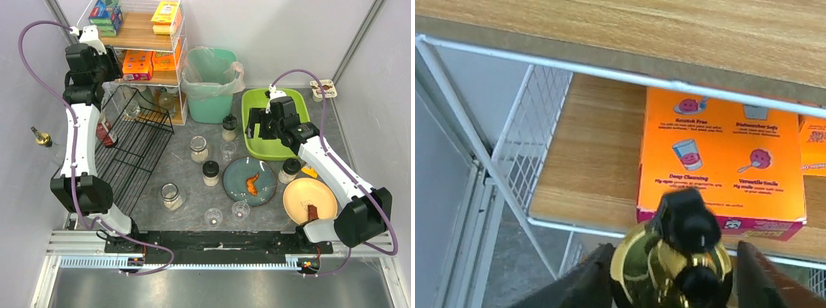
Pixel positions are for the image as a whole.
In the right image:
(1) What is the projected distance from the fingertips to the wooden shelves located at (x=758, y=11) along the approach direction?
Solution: 6.6 centimeters.
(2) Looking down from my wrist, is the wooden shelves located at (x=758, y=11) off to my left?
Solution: No.
